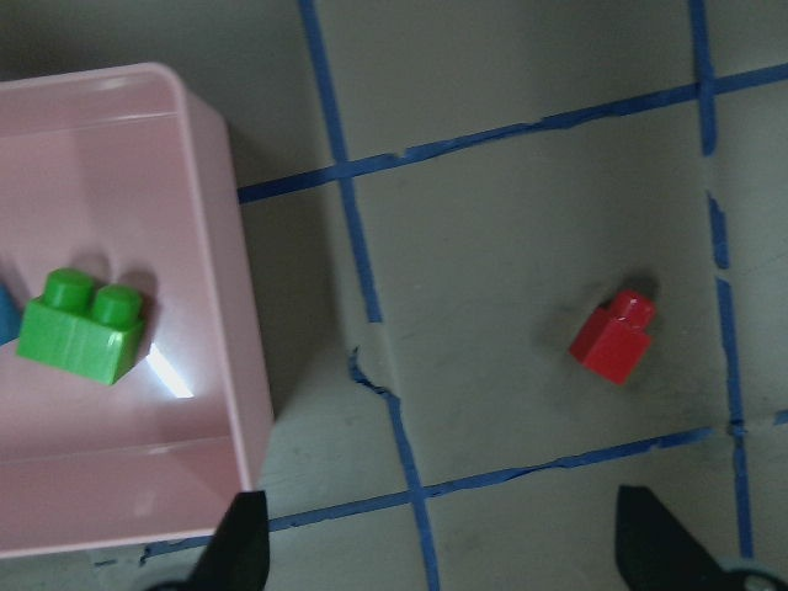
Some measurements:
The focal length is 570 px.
1. Judging by the image, how wide do you think the red one-stud block is in inches?
1.6
2. If you measured the red one-stud block with a tape, what would you get along its longest side in inches?
2.3
3. what is distance of the red one-stud block to the camera
Report lengths in inches.
14.5
